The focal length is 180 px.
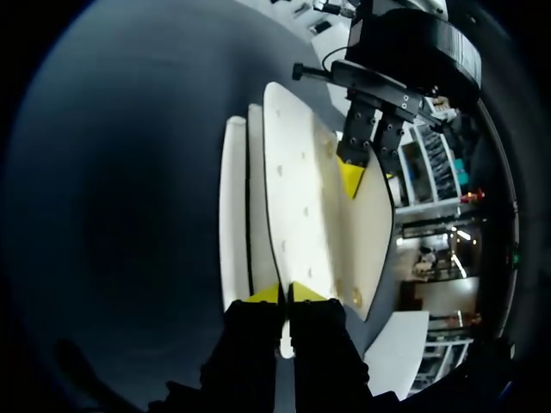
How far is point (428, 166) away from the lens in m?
1.767

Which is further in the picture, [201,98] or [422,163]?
[422,163]

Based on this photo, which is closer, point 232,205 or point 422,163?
point 232,205

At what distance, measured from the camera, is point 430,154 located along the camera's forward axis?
174.3cm

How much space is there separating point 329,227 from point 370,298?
0.074 meters

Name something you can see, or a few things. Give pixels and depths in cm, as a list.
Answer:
- bag [297, 198]: 13.5 cm

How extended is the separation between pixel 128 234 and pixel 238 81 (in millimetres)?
201

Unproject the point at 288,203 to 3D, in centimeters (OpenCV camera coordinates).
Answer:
(0.3, -0.7, 12.6)

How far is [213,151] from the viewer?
0.475ft

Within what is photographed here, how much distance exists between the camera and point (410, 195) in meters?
1.937

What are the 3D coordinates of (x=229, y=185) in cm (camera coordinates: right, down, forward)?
(-4.6, -2.4, 14.7)

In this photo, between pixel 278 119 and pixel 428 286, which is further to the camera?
pixel 428 286

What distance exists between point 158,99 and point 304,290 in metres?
0.189

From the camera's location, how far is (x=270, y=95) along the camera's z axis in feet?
0.413

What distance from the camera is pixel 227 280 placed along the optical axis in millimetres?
132

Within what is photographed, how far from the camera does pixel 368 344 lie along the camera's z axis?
1.082 feet

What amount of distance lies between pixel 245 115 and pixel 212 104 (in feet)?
0.134

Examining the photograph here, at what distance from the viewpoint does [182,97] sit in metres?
0.124
